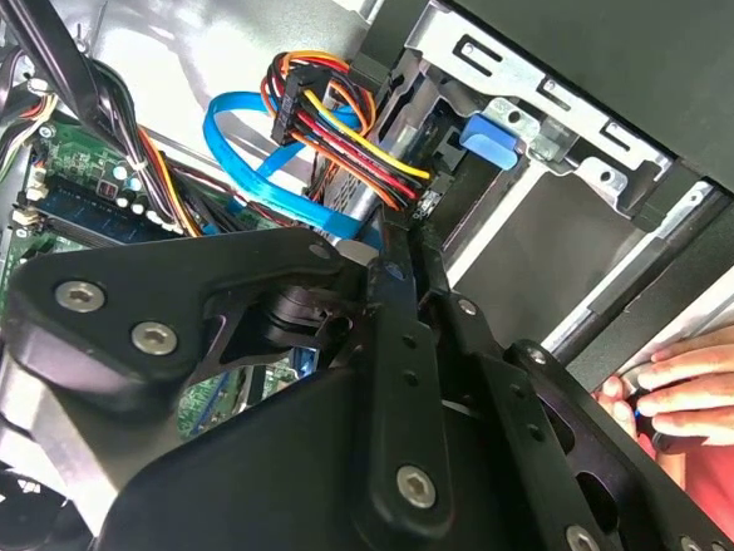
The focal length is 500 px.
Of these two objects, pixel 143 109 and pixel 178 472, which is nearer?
pixel 178 472

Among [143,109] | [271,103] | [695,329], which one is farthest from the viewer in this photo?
[695,329]

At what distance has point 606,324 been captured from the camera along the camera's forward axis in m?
0.165

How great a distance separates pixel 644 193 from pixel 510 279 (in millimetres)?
106

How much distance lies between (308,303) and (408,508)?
5.8 cm

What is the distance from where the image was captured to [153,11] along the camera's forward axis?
26.1 cm

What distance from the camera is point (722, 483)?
0.538 metres

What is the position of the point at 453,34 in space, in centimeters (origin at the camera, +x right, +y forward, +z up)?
(2.1, 11.8, 5.8)

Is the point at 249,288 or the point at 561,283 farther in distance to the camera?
the point at 561,283

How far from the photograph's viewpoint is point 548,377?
0.116 m

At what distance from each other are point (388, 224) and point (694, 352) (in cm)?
36.0

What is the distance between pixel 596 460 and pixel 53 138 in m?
0.310

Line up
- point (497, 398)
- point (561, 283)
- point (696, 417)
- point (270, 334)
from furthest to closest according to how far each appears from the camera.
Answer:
point (696, 417), point (561, 283), point (270, 334), point (497, 398)

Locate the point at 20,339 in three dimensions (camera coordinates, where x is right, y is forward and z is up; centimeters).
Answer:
(-4.7, 6.7, -0.9)

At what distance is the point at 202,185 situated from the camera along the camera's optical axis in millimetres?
301

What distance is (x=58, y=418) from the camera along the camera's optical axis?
6.8 cm

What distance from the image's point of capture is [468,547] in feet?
0.224

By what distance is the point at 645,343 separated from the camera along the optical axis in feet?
0.551

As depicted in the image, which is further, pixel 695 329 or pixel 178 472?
pixel 695 329

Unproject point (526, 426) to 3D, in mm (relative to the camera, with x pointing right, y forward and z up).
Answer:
(28, 87, -26)

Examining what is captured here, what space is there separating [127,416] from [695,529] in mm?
96

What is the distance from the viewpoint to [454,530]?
0.070 m

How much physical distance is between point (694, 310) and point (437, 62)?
375 mm
